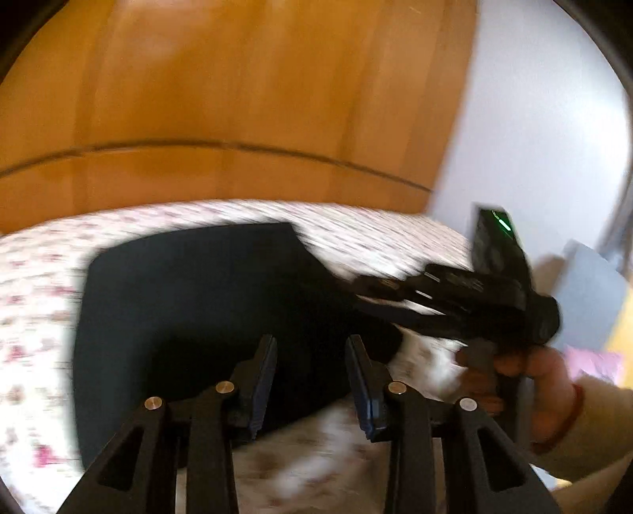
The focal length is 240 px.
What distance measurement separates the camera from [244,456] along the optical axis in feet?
0.47

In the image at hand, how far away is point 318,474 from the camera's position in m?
0.14

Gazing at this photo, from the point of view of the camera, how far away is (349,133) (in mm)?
693

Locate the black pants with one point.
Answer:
(206,316)

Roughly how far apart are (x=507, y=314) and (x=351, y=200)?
809mm

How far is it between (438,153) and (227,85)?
1.03m

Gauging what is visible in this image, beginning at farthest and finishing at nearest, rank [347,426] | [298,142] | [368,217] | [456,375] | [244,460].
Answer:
[368,217] > [298,142] > [456,375] > [347,426] > [244,460]

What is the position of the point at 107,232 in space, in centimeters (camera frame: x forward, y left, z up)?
(33.4, 38.1, 7.9)

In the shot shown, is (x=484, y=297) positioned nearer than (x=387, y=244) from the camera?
Yes

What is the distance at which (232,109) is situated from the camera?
47.0 centimetres

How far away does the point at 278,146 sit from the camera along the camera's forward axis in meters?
0.60

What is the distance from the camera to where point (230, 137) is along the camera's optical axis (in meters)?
0.51

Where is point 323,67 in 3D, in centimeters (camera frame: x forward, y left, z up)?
(50.1, -3.4, 58.6)

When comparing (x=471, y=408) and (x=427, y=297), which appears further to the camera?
(x=427, y=297)

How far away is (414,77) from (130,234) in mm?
1065

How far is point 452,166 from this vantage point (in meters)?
1.07

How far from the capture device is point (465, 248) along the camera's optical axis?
0.86 m

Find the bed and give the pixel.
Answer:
[36, 301]

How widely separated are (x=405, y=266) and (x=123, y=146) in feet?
2.30
